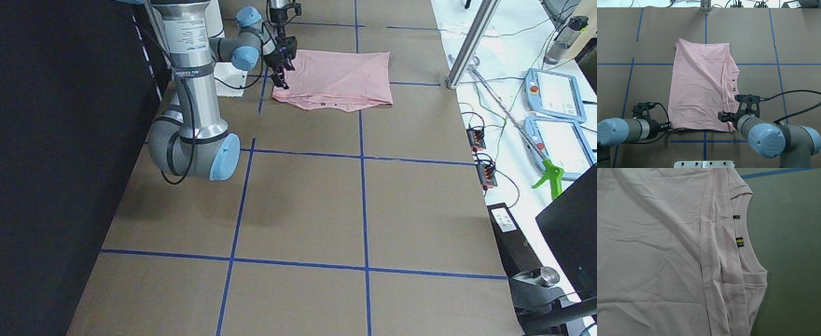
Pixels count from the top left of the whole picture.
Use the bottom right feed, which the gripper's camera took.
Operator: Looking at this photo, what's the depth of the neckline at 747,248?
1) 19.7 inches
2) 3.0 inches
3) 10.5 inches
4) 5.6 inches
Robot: 3)
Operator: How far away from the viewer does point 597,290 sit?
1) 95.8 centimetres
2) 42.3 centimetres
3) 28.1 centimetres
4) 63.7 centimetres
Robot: 3)
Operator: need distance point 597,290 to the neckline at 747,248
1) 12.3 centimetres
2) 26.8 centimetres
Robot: 2)
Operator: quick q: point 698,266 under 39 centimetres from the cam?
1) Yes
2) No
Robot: 1)
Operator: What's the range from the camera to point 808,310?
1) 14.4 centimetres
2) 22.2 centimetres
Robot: 2)
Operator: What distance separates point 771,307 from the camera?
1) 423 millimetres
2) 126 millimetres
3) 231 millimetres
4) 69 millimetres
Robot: 3)
